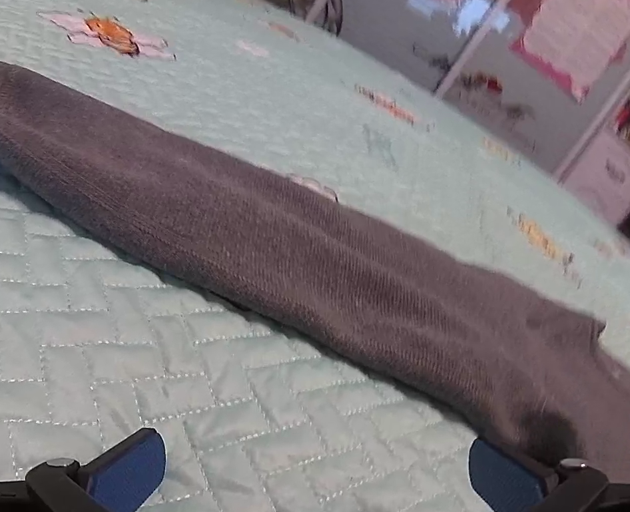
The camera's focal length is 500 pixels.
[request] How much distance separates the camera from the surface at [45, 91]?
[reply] approximately 0.240 meters
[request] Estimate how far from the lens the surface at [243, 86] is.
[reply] approximately 0.481 meters
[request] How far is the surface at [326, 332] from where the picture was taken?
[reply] approximately 0.215 meters
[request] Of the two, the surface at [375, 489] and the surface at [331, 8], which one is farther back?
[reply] the surface at [331, 8]
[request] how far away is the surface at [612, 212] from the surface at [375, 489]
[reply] approximately 2.434 meters
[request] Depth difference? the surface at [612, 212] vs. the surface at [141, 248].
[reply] approximately 1.911 meters
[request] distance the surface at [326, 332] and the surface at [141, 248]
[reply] approximately 0.088 meters
